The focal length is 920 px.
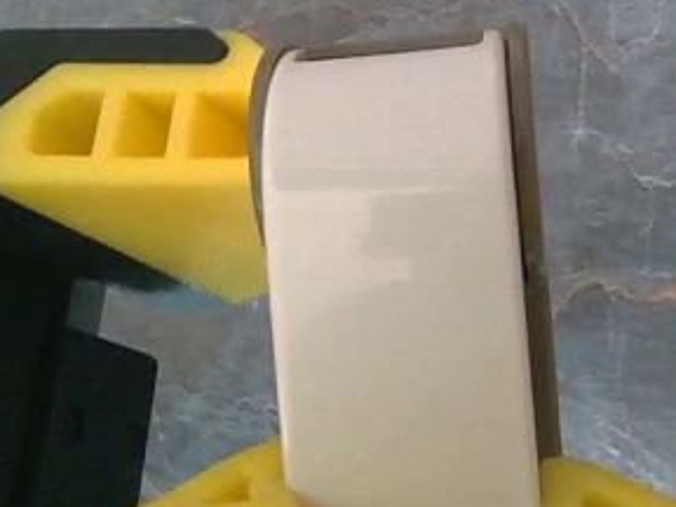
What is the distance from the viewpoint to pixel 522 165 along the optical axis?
3.22 inches

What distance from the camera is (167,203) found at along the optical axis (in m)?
0.132

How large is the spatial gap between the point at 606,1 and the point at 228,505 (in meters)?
0.205

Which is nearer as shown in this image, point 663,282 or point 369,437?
point 369,437

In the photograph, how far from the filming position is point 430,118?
0.259 feet

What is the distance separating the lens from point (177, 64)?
0.131 metres

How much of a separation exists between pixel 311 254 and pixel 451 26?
219 millimetres

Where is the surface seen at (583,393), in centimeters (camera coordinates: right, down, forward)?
(6.9, 3.9, 25.5)

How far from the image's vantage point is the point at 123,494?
0.176m

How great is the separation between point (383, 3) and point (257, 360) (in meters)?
0.139

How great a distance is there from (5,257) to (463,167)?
106 mm

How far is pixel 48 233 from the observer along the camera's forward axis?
0.491 ft

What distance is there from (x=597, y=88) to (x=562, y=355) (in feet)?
0.252

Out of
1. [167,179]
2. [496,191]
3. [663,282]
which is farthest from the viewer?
[663,282]

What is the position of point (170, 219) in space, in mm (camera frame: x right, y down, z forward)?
(-24, -5, 138)

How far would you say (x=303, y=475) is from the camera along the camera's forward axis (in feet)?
0.268

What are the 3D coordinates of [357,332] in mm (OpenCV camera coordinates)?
(2, 7, 80)

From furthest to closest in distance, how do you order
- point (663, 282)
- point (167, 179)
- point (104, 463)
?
1. point (663, 282)
2. point (104, 463)
3. point (167, 179)

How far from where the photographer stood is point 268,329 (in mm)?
347

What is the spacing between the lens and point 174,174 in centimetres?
12.5

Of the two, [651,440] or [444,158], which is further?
[651,440]

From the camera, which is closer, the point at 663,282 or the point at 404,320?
the point at 404,320
